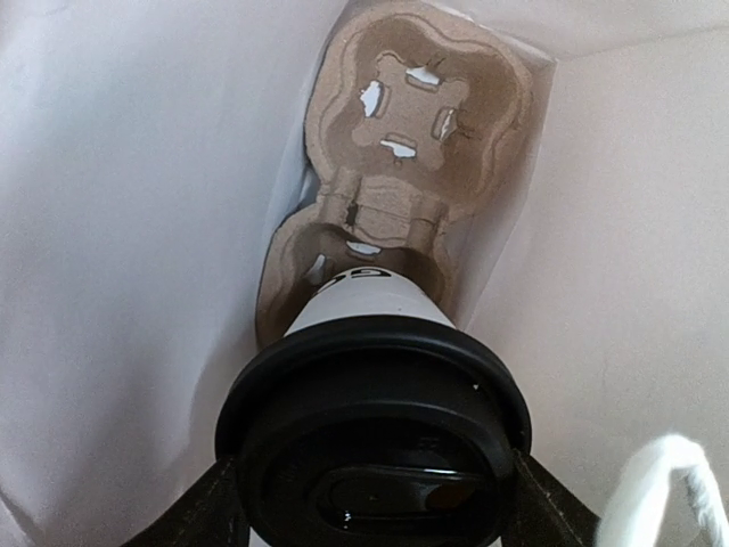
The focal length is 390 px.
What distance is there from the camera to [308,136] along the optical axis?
0.195 m

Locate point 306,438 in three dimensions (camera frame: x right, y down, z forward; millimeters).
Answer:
(-13, 34, 73)

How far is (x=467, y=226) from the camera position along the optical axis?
227mm

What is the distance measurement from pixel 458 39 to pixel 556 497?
204 millimetres

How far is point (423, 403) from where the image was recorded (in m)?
0.071

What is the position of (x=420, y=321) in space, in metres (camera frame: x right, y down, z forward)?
(0.011, 0.011, 0.085)

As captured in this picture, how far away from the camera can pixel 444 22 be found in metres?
0.171

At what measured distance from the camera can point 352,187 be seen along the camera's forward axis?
210 millimetres

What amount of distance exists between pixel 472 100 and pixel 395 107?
44 mm

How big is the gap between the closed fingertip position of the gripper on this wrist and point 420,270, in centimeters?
15.2

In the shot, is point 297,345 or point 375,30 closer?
point 297,345

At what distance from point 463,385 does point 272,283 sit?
15.5 cm

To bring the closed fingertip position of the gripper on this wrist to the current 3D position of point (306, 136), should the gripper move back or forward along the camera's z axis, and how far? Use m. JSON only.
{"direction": "forward", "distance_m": 0.103}

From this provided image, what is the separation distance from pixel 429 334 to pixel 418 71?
0.171 metres

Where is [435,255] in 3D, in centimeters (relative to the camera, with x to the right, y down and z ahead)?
(3.8, -0.9, 22.4)

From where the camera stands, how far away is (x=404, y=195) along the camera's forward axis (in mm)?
213

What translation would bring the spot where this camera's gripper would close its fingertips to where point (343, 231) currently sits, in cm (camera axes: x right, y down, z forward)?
(-1.7, -7.7, 12.9)

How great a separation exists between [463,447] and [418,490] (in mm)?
15

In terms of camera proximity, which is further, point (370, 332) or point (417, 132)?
point (417, 132)

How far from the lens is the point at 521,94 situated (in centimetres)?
18.3

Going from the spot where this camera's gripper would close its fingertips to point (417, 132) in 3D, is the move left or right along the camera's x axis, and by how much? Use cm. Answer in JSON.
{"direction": "right", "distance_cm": 2.5}

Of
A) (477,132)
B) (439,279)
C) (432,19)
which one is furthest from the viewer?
(439,279)

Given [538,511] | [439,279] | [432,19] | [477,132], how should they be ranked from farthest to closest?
1. [439,279]
2. [477,132]
3. [432,19]
4. [538,511]

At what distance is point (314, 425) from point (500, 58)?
0.646ft

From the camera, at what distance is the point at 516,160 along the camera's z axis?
0.203 metres

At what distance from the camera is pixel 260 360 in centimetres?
8.3

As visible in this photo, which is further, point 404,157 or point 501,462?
point 404,157
